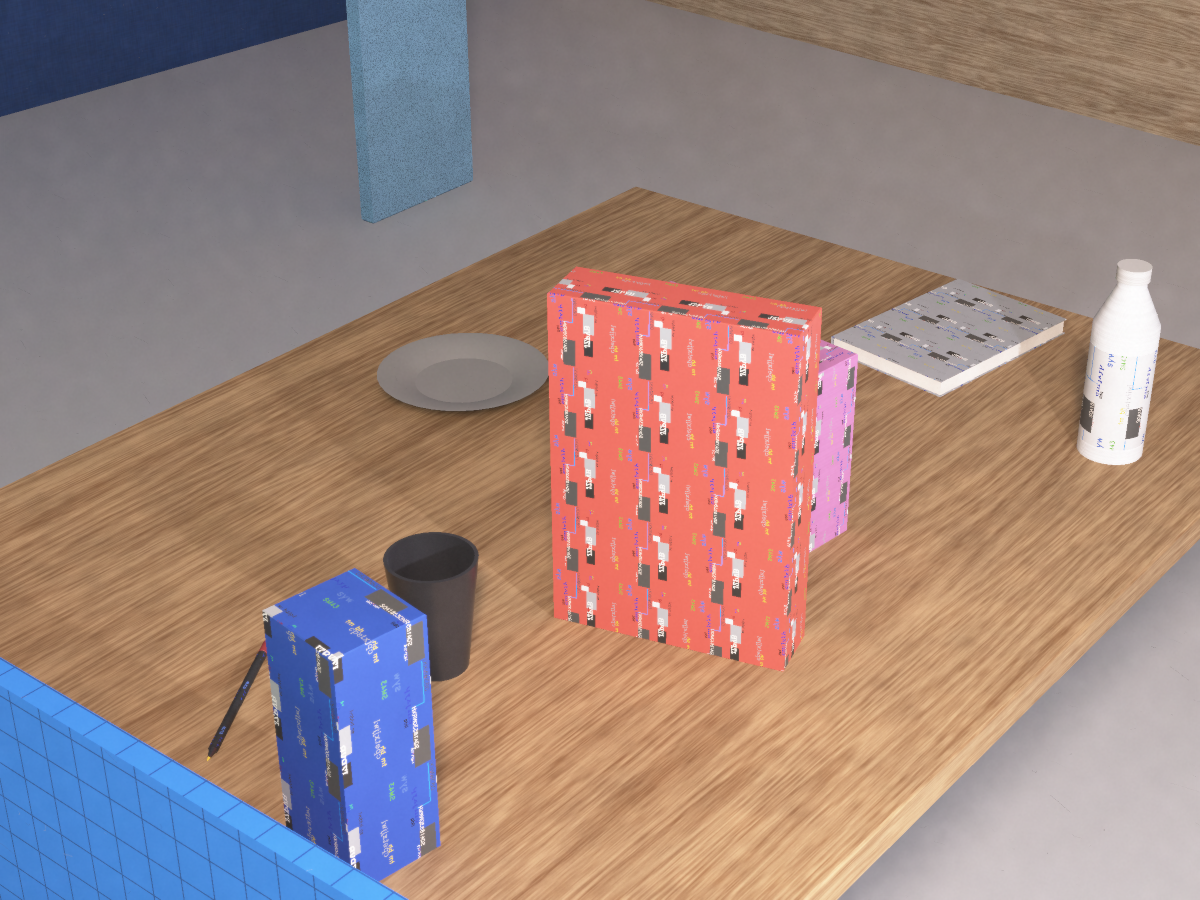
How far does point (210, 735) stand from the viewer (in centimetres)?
142.8

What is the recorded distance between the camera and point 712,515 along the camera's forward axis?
4.760 feet

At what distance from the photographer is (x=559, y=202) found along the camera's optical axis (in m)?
4.145

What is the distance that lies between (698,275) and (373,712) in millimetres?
1018

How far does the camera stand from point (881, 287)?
2.112 meters

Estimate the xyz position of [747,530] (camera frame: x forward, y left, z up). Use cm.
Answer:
(144.4, -11.0, -6.0)

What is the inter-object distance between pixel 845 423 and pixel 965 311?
460 mm

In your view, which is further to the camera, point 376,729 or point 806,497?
point 806,497

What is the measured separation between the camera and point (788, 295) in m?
2.096

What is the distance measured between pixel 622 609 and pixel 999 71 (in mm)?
3495

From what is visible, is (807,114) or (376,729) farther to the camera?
(807,114)

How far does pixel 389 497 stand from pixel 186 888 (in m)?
0.538

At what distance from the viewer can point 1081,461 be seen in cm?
177.5

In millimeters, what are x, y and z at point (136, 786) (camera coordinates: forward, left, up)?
(1242, 297, -216)

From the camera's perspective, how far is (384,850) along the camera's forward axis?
128.0 centimetres

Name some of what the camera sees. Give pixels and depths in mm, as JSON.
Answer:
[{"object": "book", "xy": [949, 336], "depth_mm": 1966}, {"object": "plate", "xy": [463, 371], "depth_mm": 1934}]

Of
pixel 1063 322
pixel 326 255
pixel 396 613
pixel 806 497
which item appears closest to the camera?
pixel 396 613

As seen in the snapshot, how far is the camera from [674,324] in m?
1.387
